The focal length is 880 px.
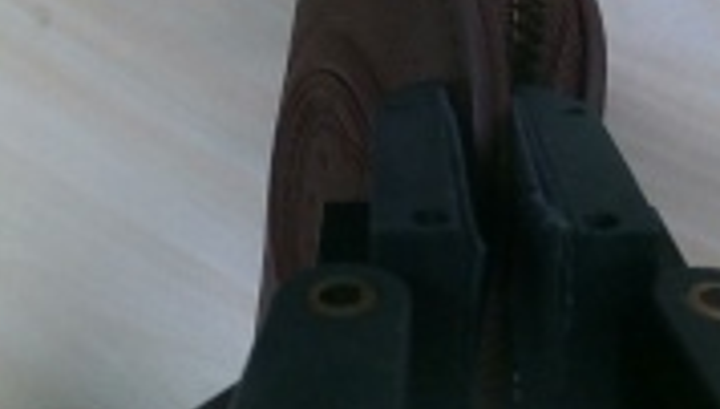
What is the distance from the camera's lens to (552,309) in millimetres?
81

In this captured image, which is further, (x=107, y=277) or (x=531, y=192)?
(x=107, y=277)

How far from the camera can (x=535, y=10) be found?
0.451 feet

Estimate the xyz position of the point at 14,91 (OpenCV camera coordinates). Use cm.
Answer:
(-10.6, -3.5, 27.2)

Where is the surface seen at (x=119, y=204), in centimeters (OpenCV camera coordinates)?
(-7.4, -0.1, 27.5)

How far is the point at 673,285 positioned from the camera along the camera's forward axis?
7.4 centimetres

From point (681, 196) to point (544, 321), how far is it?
0.175m

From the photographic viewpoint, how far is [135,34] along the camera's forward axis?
0.852ft

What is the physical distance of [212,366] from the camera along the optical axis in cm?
28.4

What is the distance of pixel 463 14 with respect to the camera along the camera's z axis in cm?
12.2

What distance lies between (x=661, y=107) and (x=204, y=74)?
13.1 cm

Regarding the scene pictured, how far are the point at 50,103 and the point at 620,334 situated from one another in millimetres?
229

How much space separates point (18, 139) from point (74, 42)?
37 millimetres

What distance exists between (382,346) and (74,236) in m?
0.233

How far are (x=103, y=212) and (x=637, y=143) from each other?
16.1cm

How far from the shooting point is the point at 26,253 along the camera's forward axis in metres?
0.287

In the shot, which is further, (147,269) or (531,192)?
(147,269)

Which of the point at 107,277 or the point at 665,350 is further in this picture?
the point at 107,277

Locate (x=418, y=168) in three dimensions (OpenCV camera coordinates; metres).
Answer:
(0.006, -0.004, 0.091)

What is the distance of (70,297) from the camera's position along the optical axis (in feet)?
0.943

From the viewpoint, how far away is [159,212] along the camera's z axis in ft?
0.897
